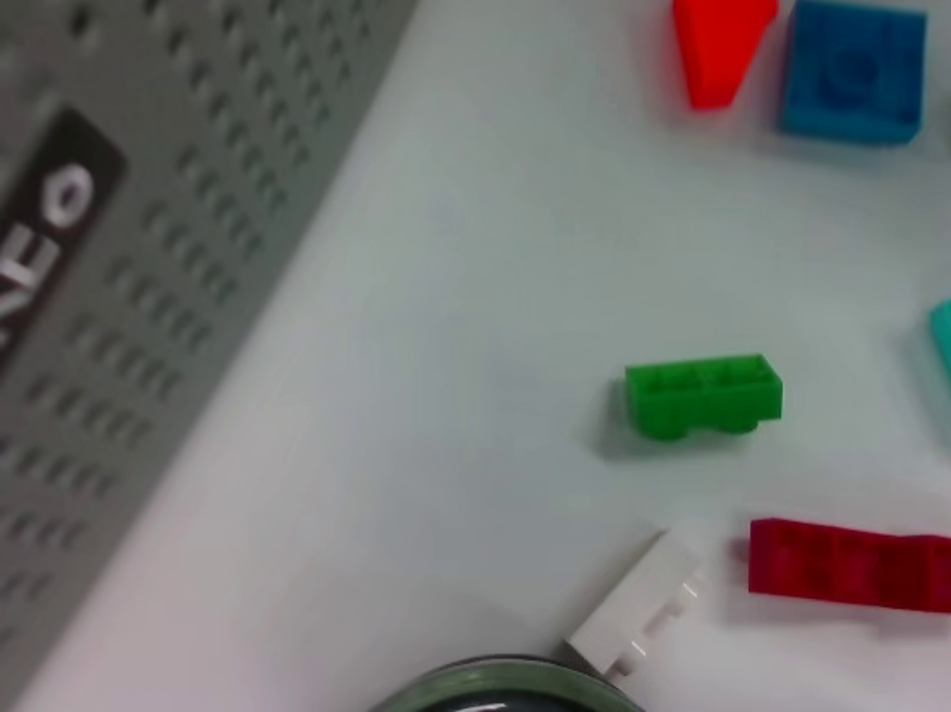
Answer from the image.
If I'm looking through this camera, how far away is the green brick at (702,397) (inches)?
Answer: 8.8
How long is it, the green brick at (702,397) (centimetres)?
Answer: 3.3
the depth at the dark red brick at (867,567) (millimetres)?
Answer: 222
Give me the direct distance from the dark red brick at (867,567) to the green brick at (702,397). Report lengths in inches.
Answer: 1.9
